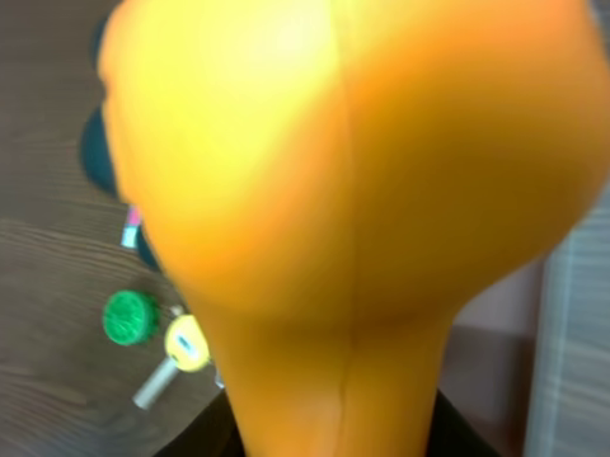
Measured from the camera, is the point at (40, 70) farther than the point at (530, 356)? Write 1 for yes and 0 for no.
=> 1
I'd like to know which is nearer the camera: the point at (0, 245) or the point at (500, 437).
=> the point at (500, 437)
The point at (578, 364) is how far from the camera?
=> 26.7 cm
How far does the point at (489, 295) lie from the point of view of this shot?
=> 29.7 cm
What is the distance between the camera and the point at (1, 281)?
=> 53.9 cm
